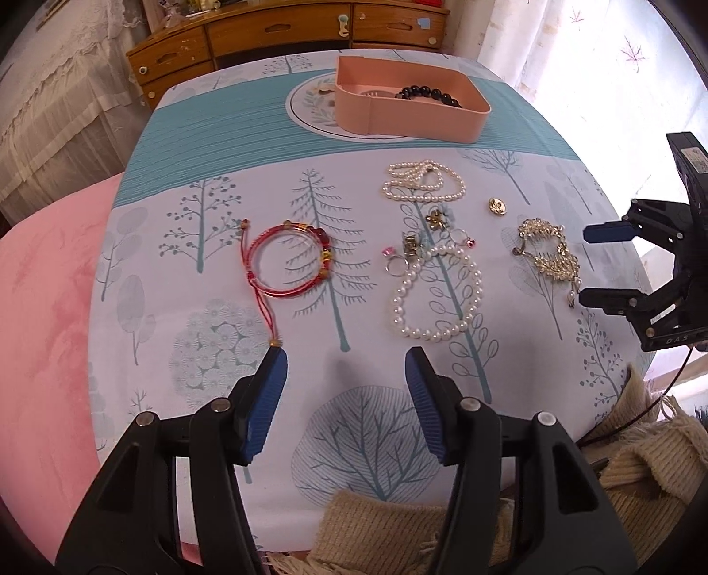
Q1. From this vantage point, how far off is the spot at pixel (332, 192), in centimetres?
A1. 22.8 centimetres.

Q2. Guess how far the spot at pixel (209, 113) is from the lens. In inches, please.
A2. 11.5 inches.

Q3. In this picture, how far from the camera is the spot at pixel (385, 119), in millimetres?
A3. 246 millimetres.

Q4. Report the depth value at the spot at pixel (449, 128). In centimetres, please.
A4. 24.9 centimetres.

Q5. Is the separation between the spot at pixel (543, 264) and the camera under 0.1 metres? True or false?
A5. False.

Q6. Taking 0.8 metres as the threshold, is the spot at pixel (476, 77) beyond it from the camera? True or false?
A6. False.

